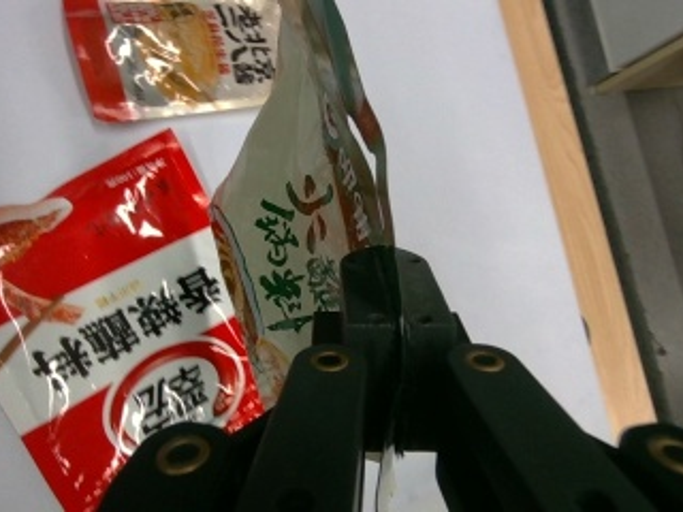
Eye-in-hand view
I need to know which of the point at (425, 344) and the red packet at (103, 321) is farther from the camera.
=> The red packet at (103, 321) is more distant.
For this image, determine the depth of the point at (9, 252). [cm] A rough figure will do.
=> Roughly 25 cm.
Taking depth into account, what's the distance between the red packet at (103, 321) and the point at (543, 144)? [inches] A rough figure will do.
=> approx 17 in
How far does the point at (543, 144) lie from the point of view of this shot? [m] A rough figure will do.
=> Roughly 0.47 m from the viewpoint.
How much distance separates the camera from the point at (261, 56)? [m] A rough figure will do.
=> Depth: 0.33 m.
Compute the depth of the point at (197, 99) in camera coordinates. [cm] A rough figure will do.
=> It's about 31 cm away.
